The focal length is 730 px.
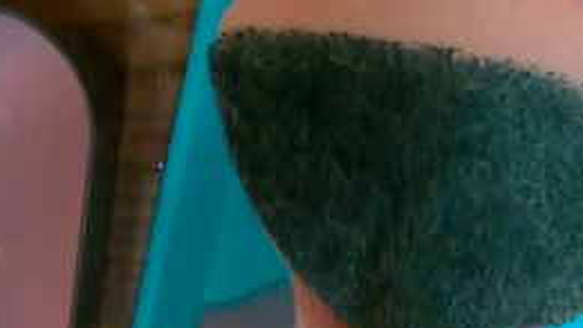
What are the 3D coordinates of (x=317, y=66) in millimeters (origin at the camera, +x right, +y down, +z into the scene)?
(3, -11, 82)

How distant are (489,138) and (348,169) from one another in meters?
0.017

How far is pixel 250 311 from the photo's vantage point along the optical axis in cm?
21.2

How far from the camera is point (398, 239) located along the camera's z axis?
0.083 metres

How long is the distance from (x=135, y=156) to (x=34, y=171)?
1.03 inches

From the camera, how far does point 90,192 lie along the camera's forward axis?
0.203 metres

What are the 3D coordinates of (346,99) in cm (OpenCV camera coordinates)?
(0.6, -0.7, 8.2)

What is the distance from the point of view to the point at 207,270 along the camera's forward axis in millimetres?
210

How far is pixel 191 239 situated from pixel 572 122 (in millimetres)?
138

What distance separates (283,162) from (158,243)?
0.369 ft

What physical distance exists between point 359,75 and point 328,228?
0.019m

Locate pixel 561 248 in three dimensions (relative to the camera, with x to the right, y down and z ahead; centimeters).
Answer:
(3.1, 1.0, 8.0)

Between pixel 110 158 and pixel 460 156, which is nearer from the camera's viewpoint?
pixel 460 156

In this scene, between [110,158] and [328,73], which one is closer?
[328,73]

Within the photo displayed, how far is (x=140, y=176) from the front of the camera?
206 mm

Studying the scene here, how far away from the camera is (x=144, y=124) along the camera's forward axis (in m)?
0.203

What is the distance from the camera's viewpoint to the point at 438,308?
0.083 m

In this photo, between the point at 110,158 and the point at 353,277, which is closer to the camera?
the point at 353,277

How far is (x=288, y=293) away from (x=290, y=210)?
0.125 m

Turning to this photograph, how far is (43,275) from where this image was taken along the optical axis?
214mm

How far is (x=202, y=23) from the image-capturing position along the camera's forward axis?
0.175 meters
